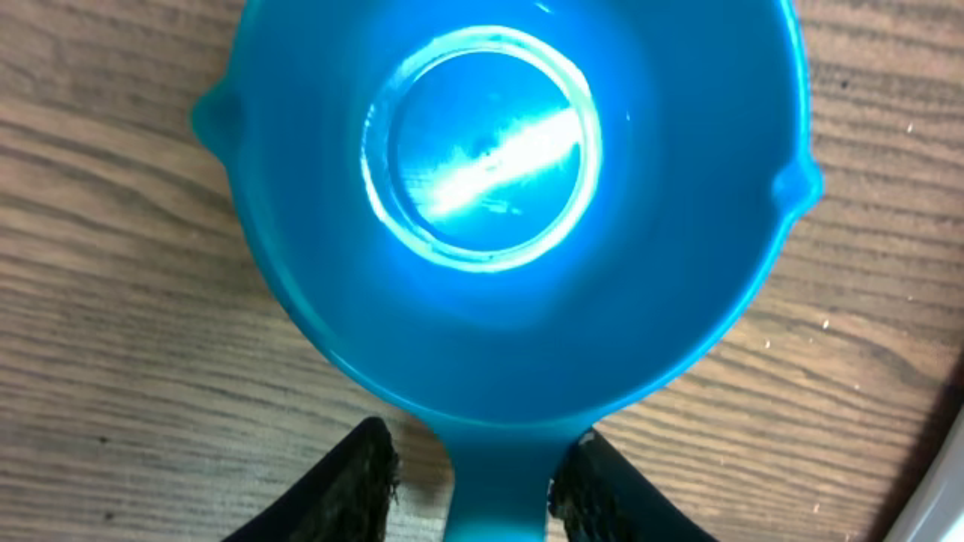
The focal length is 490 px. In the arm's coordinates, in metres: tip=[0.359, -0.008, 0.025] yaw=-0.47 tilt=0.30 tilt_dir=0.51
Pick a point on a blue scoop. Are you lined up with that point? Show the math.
Blue scoop: pixel (523, 173)
Spot straight below the gripper: (479, 445)
Error right in the image ≈ 0.014 m
Error up in the image ≈ 0.052 m
Image right, in the arm's axes = (cos(yaw), sin(yaw)) = (cos(-0.47), sin(-0.47)) = (0.892, -0.453)
Image up, in the arm's axes = (-sin(yaw), cos(yaw)) = (0.453, 0.892)
Move = error right × image right + error up × image up = 0.014 × (0.892, -0.453) + 0.052 × (0.453, 0.892) = (0.036, 0.040) m
Target = tip + move = (0.359, -0.008) + (0.036, 0.040) = (0.395, 0.032) m
Distance to move = √(0.036² + 0.040²) = 0.054 m
Lined up (within 0.02 m)? 0.054 ≥ 0.02, so no
